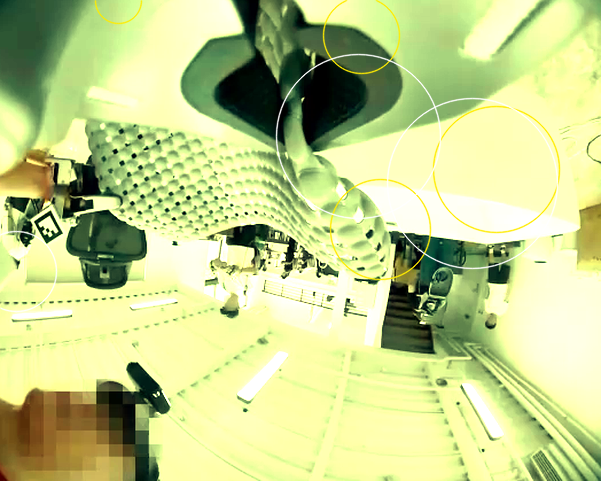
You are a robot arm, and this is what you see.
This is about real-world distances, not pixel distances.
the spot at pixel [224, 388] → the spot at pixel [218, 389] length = 0.13 metres
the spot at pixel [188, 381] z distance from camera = 2.68 metres
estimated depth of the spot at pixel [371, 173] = 0.49 metres
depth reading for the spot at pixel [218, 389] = 2.75 metres
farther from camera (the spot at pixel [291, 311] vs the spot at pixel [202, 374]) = The spot at pixel [291, 311]
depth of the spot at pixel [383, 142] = 0.42 metres
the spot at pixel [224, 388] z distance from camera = 2.83 metres
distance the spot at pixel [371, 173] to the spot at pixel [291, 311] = 5.06 metres
